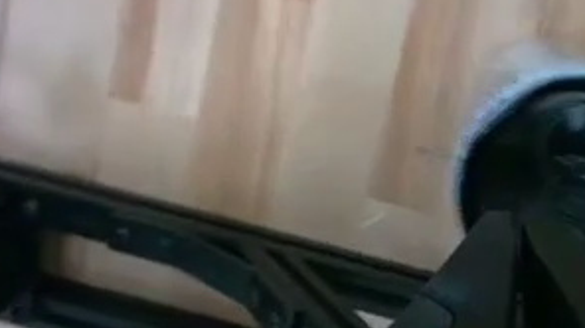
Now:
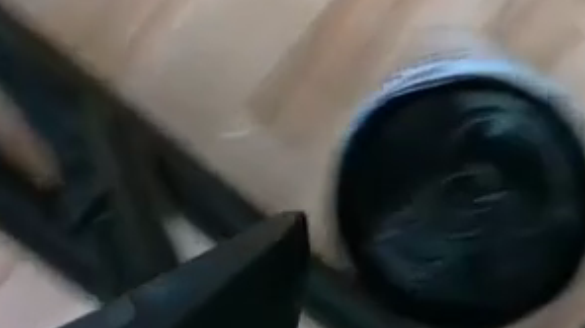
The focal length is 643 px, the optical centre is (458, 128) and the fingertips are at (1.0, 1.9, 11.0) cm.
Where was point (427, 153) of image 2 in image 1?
[527, 169]
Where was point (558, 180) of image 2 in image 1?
out of view
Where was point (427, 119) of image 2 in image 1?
[513, 140]
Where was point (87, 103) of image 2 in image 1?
[248, 250]
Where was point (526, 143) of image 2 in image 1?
out of view
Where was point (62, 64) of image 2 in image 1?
[215, 228]
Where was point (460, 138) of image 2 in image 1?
[546, 145]
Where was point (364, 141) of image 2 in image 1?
[469, 179]
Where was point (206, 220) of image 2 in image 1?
[380, 298]
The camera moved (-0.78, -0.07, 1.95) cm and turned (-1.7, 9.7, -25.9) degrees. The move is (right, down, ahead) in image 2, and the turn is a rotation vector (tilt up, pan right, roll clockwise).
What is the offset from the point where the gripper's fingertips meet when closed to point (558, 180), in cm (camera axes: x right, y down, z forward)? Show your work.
Match in image 1: out of view, so can't triangulate
Depth ≈ 13.0 cm
Right of the camera = (x − centre x) × depth / focal length = (558 − 458) × 13.0 / 643 = 2.0 cm
Down from the camera = (y − centre y) × depth / focal length = (180 − 128) × 13.0 / 643 = 1.1 cm
From the fingertips = (right, down, depth) − fingertips = (2.0, 1.1, 13.0) − (1.0, 1.9, 11.0) = (1.0, -0.8, 2.0) cm
If I closed now, would that point be between the fingertips? no
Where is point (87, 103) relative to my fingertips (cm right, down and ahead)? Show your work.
Match in image 1: (248, 250)
Lens distortion: small
Without the rotation = (248, 250) rotated by (1.7, -9.7, 25.9) degrees = (92, 103)
Shift in x = 92 − 87 = 5 px, too small to triangulate
Depth ≈ 24.9 cm
Right of the camera = (x − centre x) × depth / focal length = (87 − 458) × 24.9 / 643 = -14.4 cm
Down from the camera = (y − centre y) × depth / focal length = (103 − 128) × 24.9 / 643 = -1.0 cm
From the fingertips = (right, down, depth) − fingertips = (-14.4, -1.0, 24.9) − (1.0, 1.9, 11.0) = (-15.4, -2.9, 13.9) cm
If I closed now, would that point be between the fingertips? no
